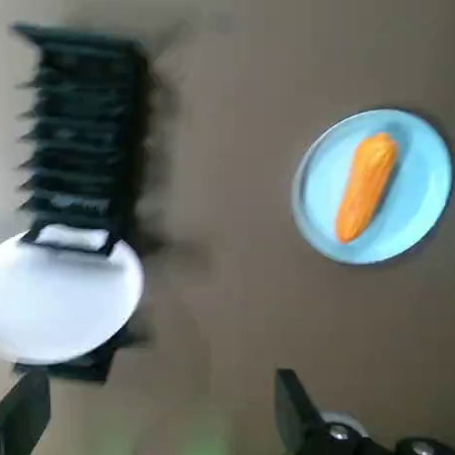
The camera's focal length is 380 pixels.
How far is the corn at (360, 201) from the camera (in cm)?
43.9
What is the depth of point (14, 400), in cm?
11.5
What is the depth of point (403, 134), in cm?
45.2
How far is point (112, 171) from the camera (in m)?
0.439
